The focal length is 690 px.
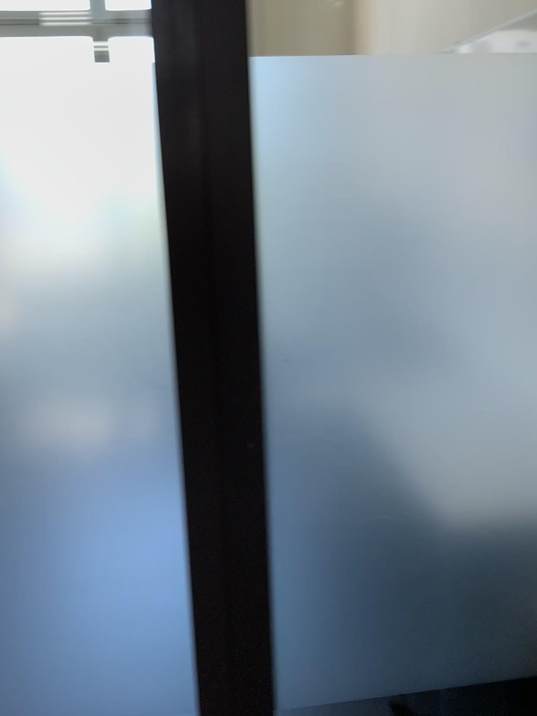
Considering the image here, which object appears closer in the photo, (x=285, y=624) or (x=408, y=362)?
(x=408, y=362)

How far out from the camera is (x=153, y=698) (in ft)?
4.62

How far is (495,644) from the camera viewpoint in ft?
4.72

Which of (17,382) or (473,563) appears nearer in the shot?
(17,382)

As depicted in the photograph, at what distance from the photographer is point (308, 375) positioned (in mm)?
1241

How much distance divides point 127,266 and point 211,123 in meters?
0.27

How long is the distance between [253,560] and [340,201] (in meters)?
0.67

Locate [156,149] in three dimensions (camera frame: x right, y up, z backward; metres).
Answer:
(-0.18, 0.34, -1.13)

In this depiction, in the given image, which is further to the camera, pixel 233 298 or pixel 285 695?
pixel 285 695

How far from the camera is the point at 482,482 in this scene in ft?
4.40

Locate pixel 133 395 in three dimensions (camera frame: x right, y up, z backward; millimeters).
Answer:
(-240, -66, -1238)

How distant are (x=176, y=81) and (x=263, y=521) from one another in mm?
766

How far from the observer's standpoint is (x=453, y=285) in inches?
48.2

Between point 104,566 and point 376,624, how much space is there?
549 mm

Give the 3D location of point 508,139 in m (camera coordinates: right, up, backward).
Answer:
(0.41, 0.37, -1.17)

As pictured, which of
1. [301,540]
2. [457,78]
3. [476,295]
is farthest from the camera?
[301,540]

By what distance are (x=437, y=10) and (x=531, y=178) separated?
96.5 inches

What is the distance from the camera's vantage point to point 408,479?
1.32 m

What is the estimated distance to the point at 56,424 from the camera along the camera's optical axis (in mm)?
1236

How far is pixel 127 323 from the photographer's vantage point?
1200 millimetres

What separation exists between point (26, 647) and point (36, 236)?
784 millimetres

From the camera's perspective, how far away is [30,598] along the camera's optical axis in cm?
132

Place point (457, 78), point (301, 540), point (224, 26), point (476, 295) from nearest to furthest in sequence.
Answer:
point (224, 26) → point (457, 78) → point (476, 295) → point (301, 540)
